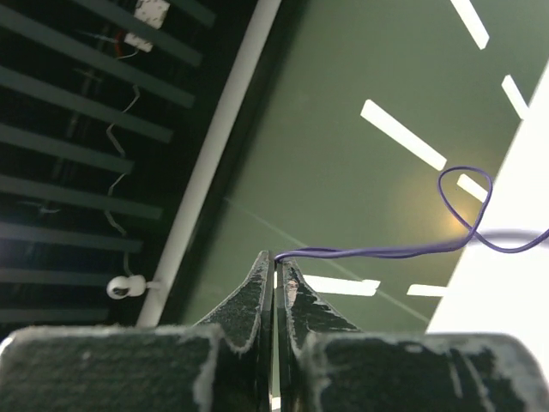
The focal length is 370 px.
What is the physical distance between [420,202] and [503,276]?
1.025 ft

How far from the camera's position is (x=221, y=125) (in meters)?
1.327

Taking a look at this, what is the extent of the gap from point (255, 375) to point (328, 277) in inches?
38.69

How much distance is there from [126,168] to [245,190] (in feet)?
1.328

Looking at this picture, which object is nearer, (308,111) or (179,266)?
(308,111)

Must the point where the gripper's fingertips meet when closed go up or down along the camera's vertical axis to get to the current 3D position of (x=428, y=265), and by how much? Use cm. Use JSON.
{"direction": "down", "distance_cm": 11.5}

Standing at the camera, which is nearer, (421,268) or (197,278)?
(421,268)

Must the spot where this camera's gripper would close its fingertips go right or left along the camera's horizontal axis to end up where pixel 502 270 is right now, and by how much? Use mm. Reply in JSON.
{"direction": "right", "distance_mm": 375}

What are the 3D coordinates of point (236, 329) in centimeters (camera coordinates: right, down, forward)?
(-0.8, 2.4, 7.3)

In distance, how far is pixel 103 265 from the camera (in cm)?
129.3

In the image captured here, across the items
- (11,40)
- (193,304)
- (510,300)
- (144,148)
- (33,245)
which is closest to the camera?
(510,300)

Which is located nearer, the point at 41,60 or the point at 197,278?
the point at 41,60

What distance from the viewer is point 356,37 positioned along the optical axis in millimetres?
1091

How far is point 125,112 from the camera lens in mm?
1203

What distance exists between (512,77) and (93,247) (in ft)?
4.214

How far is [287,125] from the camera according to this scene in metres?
1.216

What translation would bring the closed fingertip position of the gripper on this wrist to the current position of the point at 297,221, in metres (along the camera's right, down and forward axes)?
(0.068, 0.027, 0.982)

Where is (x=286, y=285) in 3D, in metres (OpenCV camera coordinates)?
(0.003, 0.022, 0.101)

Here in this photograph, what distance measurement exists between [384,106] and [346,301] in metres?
0.528

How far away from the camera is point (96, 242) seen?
124.2cm

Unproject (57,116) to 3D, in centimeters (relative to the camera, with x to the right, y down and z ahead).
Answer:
(-63.1, -26.1, 108.6)

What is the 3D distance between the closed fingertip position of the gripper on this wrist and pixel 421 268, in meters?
0.770

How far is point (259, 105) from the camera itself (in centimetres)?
132.5

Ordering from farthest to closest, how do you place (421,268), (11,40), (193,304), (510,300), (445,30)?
1. (193,304)
2. (11,40)
3. (445,30)
4. (421,268)
5. (510,300)

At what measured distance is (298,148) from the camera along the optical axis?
3.854 ft

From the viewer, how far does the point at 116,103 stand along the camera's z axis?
1.185 metres

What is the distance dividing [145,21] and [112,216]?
0.645m
